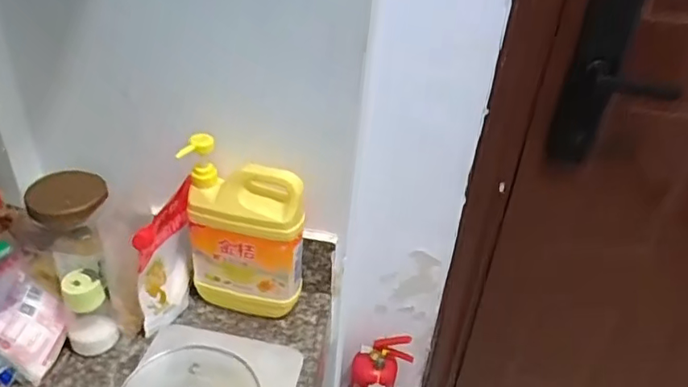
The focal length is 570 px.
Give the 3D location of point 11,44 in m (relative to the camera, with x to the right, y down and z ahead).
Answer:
(-0.395, -0.177, 0.679)

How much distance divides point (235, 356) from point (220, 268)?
0.118 meters

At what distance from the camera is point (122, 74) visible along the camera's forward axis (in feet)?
2.290

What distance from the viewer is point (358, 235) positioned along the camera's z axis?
1.220 meters

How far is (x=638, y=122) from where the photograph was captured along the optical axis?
1.084 m

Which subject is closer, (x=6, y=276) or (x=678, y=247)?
(x=6, y=276)

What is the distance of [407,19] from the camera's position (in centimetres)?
48.4

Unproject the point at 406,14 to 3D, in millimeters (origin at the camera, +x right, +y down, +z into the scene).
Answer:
(51, -146, 466)

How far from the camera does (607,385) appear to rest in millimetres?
1673

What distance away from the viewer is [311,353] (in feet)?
2.458

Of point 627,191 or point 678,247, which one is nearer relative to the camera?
point 627,191

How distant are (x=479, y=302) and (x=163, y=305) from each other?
95.6 centimetres

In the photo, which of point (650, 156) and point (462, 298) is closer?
point (650, 156)

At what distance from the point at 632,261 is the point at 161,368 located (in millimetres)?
1243

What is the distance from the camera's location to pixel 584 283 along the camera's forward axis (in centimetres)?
150.1

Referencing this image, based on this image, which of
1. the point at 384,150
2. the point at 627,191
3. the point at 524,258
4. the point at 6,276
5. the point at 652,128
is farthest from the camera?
the point at 524,258

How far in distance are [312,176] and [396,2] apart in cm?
65.0

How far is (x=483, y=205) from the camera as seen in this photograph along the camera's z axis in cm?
122.0

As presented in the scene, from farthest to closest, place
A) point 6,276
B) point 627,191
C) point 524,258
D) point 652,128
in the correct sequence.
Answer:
1. point 524,258
2. point 627,191
3. point 652,128
4. point 6,276

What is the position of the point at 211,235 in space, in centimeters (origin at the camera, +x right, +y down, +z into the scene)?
(-16.6, 5.3, 71.5)

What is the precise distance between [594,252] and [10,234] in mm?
1266

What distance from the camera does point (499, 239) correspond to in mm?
1347

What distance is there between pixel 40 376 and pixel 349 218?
0.645 metres
